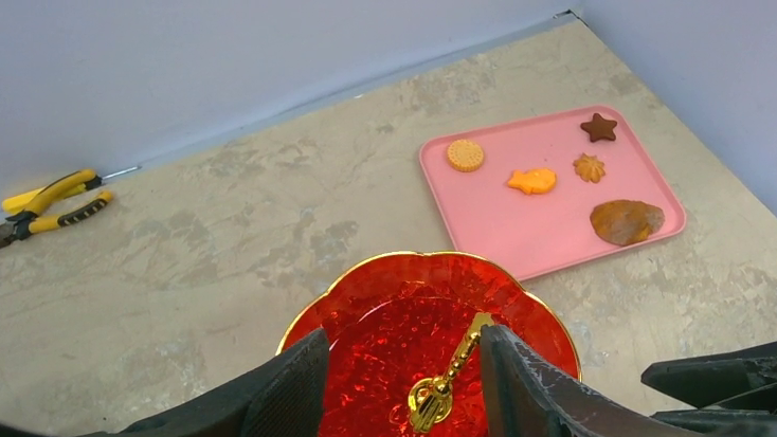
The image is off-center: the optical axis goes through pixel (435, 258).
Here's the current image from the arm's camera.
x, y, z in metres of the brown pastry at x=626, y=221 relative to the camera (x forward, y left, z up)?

0.566, -0.238, 0.046

